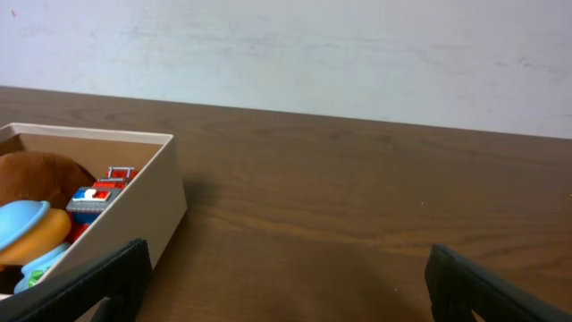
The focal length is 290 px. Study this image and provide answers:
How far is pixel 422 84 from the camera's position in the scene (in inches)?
21.29

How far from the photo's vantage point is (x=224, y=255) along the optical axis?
29.7 centimetres

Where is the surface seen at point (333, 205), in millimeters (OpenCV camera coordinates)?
(64, 58, 369)

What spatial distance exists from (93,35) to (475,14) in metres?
0.718

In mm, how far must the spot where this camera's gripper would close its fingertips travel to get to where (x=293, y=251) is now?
218

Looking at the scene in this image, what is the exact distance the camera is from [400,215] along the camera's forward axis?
35.7cm

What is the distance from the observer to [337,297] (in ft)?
0.857

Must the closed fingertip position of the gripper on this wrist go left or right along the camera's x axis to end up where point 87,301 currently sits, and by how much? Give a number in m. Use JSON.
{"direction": "left", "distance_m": 0.045}

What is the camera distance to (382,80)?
548 mm

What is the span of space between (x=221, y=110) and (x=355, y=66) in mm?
282

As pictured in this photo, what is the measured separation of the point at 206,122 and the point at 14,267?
14.65 inches

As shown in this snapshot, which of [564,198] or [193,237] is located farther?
[564,198]

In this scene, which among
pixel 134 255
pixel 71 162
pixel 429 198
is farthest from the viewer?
pixel 429 198

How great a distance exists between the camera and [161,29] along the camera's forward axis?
56.6cm

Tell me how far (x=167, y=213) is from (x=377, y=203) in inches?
9.93

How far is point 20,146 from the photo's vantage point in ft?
1.011

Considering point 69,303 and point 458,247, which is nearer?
point 69,303

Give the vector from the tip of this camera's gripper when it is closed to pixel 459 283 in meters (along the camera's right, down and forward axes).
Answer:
(0.049, -0.001, -0.016)

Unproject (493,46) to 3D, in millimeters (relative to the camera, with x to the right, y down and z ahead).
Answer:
(360, -194, 490)

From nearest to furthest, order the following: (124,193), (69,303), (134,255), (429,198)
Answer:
(69,303)
(134,255)
(124,193)
(429,198)

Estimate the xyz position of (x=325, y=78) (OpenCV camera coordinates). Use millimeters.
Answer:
(82, -158, 562)

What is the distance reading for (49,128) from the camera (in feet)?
0.999

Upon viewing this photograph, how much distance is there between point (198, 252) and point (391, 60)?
0.458 meters

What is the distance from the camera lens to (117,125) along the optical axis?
537 millimetres

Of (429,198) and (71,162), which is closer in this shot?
(71,162)

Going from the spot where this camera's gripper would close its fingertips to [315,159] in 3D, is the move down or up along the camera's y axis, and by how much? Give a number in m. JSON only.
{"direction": "up", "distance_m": 0.035}

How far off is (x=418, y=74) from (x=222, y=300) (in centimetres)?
49.8
